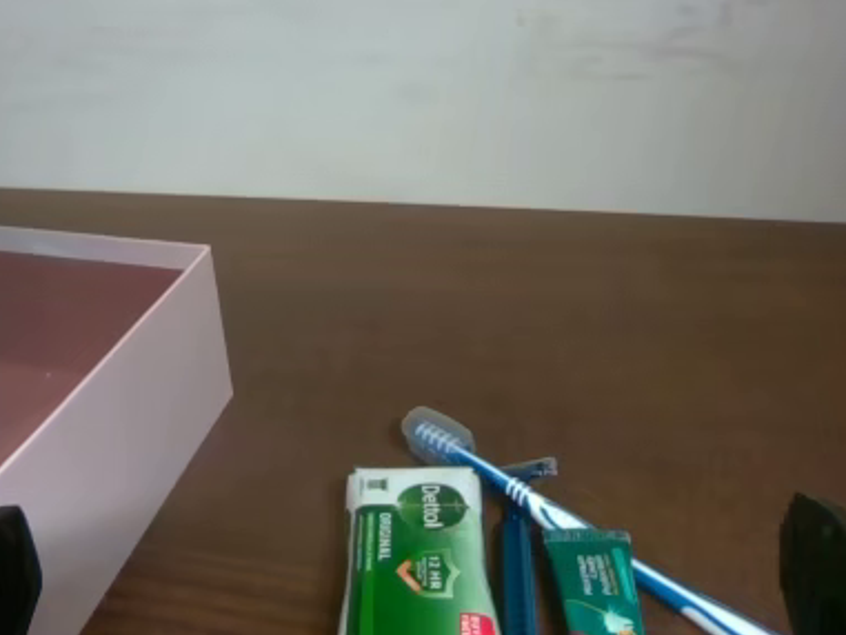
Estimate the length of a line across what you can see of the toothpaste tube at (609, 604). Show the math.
Physical size ≈ 2.7 cm
Edge pixels: (564, 612), (638, 600)
Apparent size = √((638 - 564)² + (612 - 600)²) = 75 px
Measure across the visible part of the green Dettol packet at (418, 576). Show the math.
Physical size ≈ 4.8 cm
Edge pixels: (349, 576), (485, 576)
Apparent size = 485 - 349 = 136 px
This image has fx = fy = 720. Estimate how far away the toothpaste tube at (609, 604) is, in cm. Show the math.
Depth = focal length × physical size / apparent size = 720 × 2.7 / 75 = 25.9 cm
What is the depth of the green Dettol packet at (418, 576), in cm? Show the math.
Depth = focal length × physical size / apparent size = 720 × 4.8 / 136 = 25.4 cm
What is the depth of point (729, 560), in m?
0.297
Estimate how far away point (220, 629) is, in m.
0.273
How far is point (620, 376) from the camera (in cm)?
41.2
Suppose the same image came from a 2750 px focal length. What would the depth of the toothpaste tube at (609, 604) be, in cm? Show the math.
Depth = focal length × physical size / apparent size = 2750 × 2.7 / 75 = 99.0 cm
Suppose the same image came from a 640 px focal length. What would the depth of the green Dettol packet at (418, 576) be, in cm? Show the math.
Depth = focal length × physical size / apparent size = 640 × 4.8 / 136 = 22.6 cm
